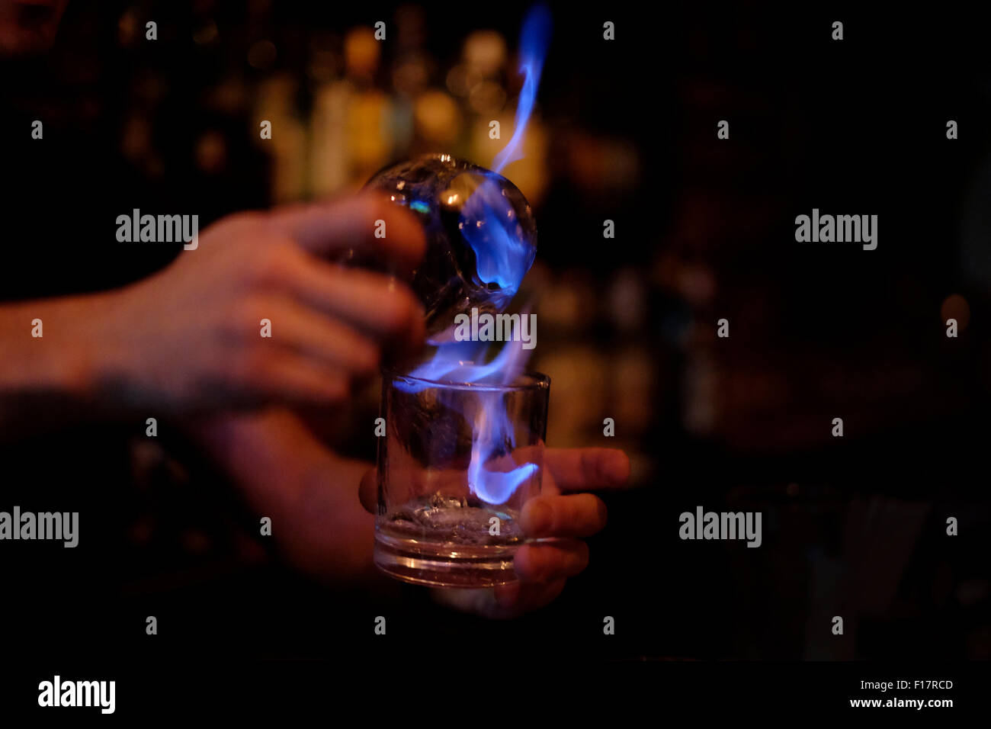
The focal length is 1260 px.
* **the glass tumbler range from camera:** 0.596 m
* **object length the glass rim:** 0.081 m
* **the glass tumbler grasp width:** 0.077 m
